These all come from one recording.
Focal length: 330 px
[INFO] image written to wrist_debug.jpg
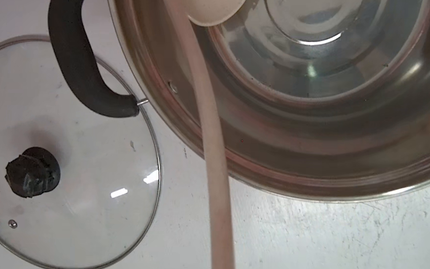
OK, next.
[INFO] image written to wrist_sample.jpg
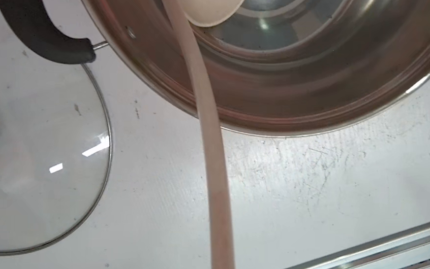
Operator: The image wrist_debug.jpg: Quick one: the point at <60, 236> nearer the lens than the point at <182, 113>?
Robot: no
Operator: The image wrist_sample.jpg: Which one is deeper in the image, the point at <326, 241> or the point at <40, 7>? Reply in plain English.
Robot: That's the point at <326, 241>.
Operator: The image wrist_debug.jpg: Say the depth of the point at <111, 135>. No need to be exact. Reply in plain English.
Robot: Maybe 350 mm.
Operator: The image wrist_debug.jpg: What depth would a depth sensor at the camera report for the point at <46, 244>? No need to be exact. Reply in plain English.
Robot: The depth is 401 mm.
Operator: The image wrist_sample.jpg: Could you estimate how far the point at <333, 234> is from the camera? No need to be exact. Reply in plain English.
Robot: 374 mm.
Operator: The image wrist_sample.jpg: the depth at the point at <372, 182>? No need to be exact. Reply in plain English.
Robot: The depth is 355 mm.
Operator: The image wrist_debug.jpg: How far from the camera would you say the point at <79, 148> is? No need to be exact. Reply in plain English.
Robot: Depth: 361 mm.
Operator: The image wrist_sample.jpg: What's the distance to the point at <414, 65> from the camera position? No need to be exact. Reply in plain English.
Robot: 217 mm or so.
